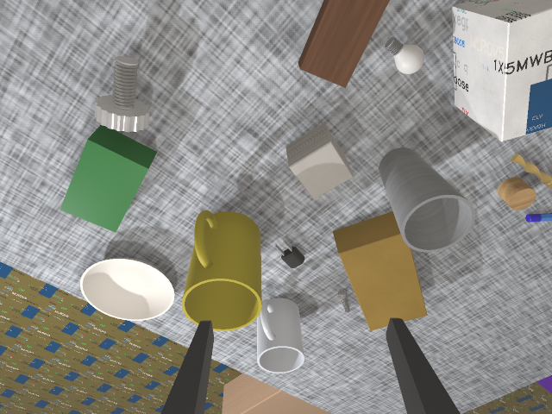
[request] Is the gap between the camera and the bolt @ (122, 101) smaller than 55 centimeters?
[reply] Yes.
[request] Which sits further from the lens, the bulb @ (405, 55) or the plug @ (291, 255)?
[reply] The plug.
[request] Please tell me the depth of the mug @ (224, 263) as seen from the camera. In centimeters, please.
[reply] Around 37.6 centimeters.
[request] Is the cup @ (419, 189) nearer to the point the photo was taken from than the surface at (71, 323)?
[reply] Yes.
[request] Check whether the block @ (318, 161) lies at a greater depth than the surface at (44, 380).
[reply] No.
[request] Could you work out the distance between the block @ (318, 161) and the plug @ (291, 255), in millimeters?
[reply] Around 160 millimeters.
